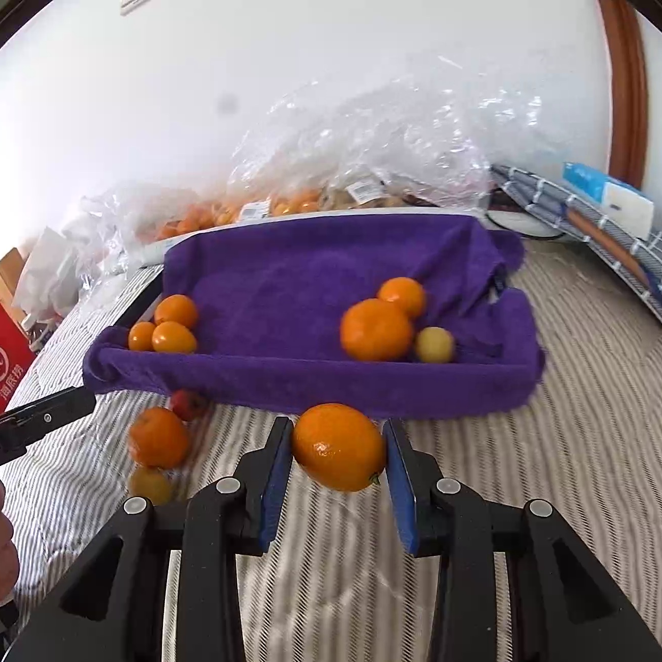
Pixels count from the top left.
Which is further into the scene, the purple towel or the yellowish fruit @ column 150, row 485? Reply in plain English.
The more distant is the purple towel.
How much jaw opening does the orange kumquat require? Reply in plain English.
Just about 1.4 inches.
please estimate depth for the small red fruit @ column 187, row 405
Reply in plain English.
Maybe 7.2 inches.
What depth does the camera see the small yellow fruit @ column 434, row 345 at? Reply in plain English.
Estimated at 6.9 inches.
